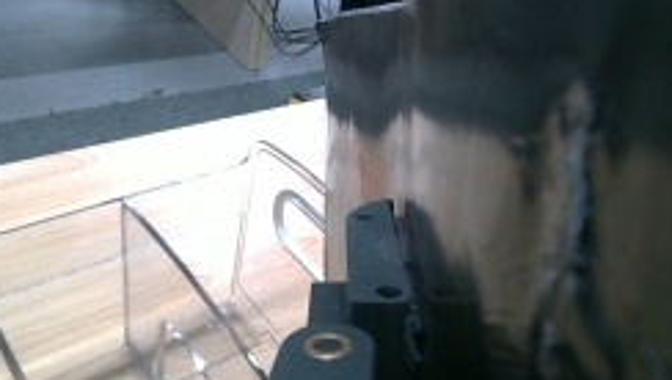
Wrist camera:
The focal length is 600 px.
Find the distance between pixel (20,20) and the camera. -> Approximately 1.86 m.
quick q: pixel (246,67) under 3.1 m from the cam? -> Yep.
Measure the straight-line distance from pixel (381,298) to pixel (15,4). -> Approximately 2.20 m.
